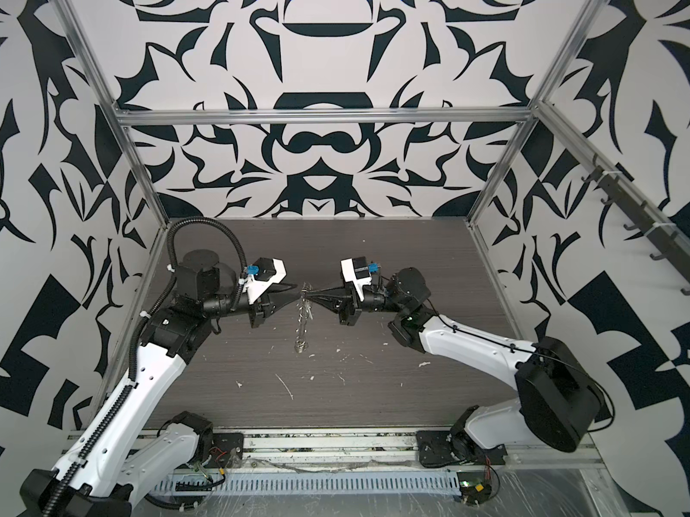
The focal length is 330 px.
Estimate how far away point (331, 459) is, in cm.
74.5
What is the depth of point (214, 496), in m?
0.70
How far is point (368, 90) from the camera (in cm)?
91.2
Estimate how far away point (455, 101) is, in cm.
93.4
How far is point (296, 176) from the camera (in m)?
1.13
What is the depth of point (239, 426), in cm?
79.0
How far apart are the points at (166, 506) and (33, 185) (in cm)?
72.4
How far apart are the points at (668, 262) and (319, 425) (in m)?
0.76
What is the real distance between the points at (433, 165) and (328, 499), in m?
0.99
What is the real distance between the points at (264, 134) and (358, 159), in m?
0.31
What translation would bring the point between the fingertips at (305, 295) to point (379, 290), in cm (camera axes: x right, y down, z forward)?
14.3, -1.2, -1.4
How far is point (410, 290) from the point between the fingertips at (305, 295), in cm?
19.8
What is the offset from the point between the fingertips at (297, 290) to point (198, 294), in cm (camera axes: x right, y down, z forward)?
-15.4, -0.9, -12.8
